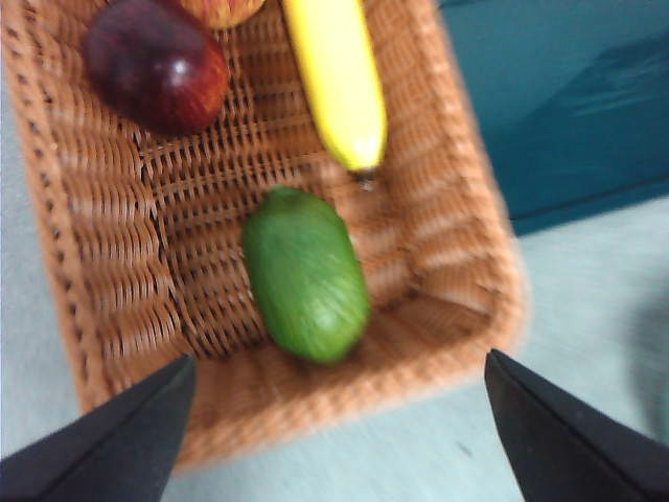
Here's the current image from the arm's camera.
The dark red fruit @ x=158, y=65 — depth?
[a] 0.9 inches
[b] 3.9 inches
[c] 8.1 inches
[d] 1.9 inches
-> c
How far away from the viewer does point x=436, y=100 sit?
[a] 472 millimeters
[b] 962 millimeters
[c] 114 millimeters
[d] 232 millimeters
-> d
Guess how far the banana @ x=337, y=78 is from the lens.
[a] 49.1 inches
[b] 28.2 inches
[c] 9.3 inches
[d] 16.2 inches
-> c
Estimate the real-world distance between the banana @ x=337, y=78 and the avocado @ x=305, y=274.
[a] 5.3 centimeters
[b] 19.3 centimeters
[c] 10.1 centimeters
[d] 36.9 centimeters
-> c
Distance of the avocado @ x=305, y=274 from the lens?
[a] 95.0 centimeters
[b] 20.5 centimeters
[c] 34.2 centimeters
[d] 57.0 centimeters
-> b
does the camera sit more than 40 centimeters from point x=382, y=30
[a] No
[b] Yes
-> a
